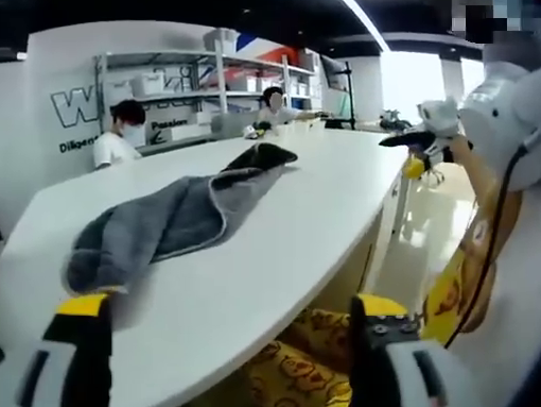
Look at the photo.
Could you estimate how far the point at 284,276 is from the camera? Reply in plain English.
Around 247 mm.
Tell me the distance from the viewpoint to the point at 280,276. Reply in plain English.
247 mm.
Along the viewing direction, how far away is the point at 76,135? Reply in plain English.
Somewhere near 2092 mm.
